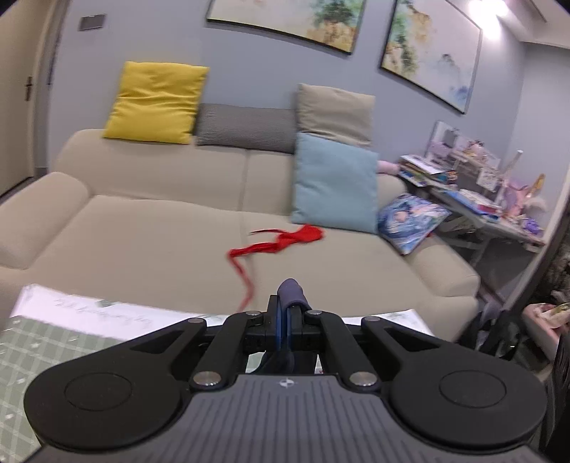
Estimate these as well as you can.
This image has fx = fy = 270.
Q1. Okay, point column 206, row 114 versus the beige sofa seat at column 160, row 242: which one's closer to the camera? Use a full sentence.
A1. Comparing point column 206, row 114 with the beige sofa seat at column 160, row 242, the nearer to the camera is the beige sofa seat at column 160, row 242.

Q2. Given point column 246, row 244 and point column 195, row 138, return the one farther from the camera. Use a full sentence.
A2. Between point column 195, row 138 and point column 246, row 244, the one that lies farther from the camera is point column 195, row 138.

Q3. the depth at the red ribbon-like cloth at column 281, row 242? A rough figure will do. Use a full sentence.
A3. The red ribbon-like cloth at column 281, row 242 sits 90 cm from the camera.

Q4. Tell me if point column 469, row 211 is nearer to the camera than 70 cm. (yes/no)
A4. no

Q5. What's the distance to the yellow cushion at column 157, row 102 from the camera position? A rough figure will do. Use a full sentence.
A5. The yellow cushion at column 157, row 102 has a depth from the camera of 98 cm.

Q6. Please tell me the depth of point column 224, row 237 as seen from the camera. A rough figure will do. Use a full sentence.
A6. In camera coordinates, point column 224, row 237 has a depth of 91 cm.

